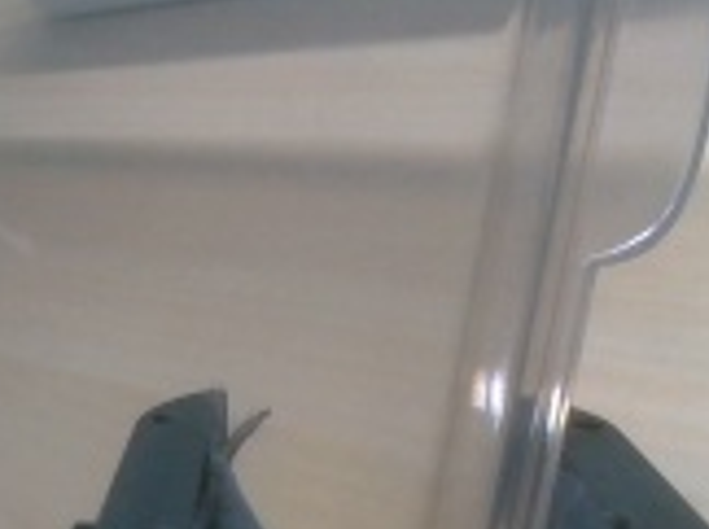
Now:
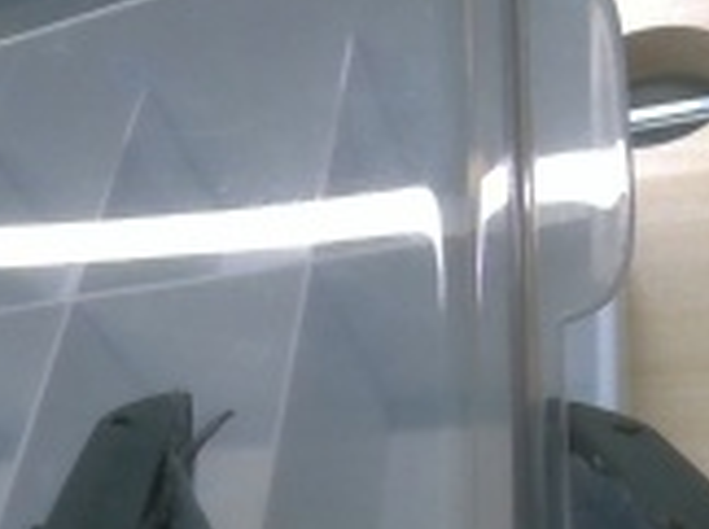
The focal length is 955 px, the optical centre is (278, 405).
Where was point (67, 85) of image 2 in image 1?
out of view
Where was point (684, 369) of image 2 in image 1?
out of view
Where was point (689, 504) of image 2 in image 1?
on the gripper
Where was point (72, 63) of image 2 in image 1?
out of view
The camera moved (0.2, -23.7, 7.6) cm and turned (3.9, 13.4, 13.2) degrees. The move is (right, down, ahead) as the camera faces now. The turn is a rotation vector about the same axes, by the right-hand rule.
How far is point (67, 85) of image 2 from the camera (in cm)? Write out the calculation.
Match in image 1: out of view, so can't triangulate
Depth by eye ≈ 26.0 cm
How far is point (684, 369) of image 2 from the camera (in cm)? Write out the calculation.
Match in image 1: out of view, so can't triangulate
Depth by eye ≈ 22.1 cm
